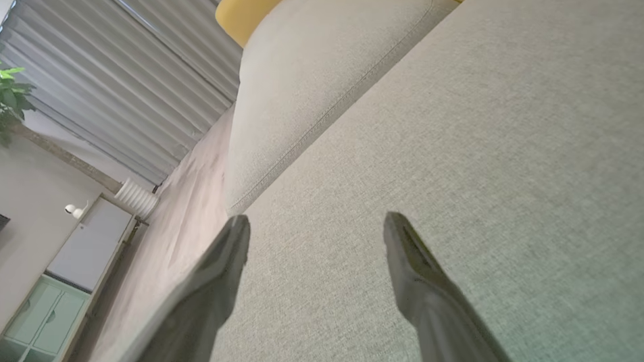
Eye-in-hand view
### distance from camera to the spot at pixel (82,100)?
Depth: 3.4 m.

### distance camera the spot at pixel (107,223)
Approximately 2.6 m.

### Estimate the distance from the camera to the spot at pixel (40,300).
Close to 1.9 m.

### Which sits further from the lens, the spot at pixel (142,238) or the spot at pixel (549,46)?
It would be the spot at pixel (142,238).

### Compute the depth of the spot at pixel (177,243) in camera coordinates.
Roughly 2.0 m from the viewpoint.

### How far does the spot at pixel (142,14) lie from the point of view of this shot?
Around 3.2 m.

